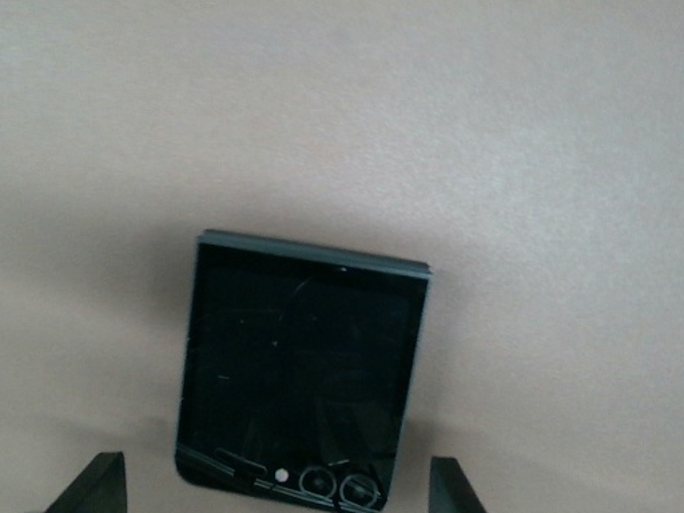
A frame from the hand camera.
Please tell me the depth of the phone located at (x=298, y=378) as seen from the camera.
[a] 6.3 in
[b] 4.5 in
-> [a]
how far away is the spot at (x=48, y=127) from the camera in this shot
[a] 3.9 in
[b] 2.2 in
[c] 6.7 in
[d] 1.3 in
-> [c]
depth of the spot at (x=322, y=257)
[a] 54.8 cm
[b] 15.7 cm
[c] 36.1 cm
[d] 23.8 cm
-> [b]
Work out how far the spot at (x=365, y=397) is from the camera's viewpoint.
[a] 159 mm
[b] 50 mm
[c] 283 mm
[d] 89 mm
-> [a]
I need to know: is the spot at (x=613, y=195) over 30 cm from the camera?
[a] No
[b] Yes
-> [a]
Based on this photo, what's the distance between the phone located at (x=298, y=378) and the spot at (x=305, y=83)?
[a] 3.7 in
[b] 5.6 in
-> [a]
